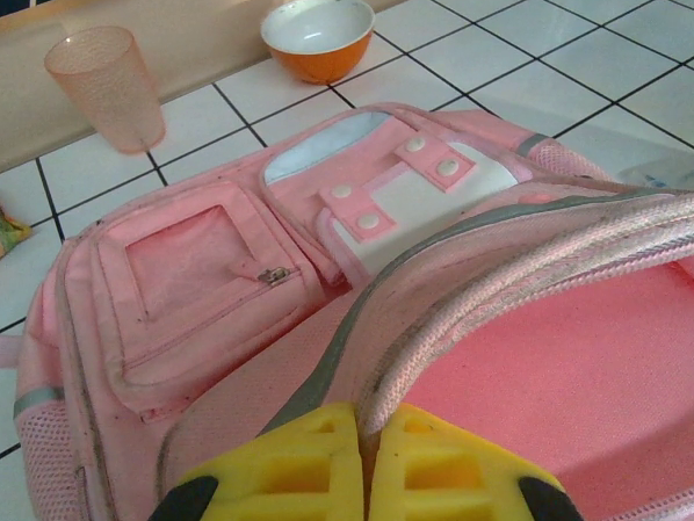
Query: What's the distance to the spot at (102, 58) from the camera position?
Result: About 0.424 m.
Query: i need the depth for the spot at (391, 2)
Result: About 0.592 m.
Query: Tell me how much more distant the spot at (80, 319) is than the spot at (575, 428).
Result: About 0.107 m.
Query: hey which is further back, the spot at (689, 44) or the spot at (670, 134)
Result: The spot at (689, 44).
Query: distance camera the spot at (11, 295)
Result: About 0.370 m.
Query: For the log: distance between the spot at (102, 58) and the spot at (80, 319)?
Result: About 0.290 m.
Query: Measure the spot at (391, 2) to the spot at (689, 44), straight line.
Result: About 0.342 m.
